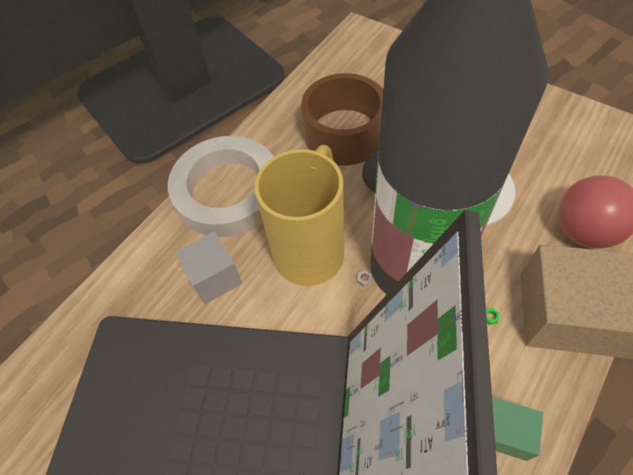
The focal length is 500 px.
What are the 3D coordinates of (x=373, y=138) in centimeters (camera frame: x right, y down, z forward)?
(5.9, -10.4, 51.9)

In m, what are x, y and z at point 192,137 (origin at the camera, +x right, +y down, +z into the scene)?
(-0.142, -0.115, 0.572)

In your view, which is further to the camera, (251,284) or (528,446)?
(251,284)

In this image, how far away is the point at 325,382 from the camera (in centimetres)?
40.8

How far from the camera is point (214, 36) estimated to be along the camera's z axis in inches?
25.69

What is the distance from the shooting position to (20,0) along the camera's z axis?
0.44 metres

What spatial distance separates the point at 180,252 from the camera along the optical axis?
447 millimetres

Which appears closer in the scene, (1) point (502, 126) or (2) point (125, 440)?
(1) point (502, 126)

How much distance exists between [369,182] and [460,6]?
271 millimetres

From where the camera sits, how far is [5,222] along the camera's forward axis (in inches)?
20.84

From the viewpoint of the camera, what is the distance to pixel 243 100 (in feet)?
1.93

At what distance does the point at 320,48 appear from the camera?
2.111ft

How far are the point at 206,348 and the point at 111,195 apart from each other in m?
0.22

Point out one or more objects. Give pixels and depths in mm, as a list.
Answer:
- ball [597,211]: 424 mm
- monitor [132,81]: 616 mm

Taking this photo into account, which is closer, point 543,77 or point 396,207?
point 543,77

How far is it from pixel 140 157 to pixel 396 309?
363 mm

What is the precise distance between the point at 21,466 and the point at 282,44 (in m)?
0.54

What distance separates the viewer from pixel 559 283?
0.40 m
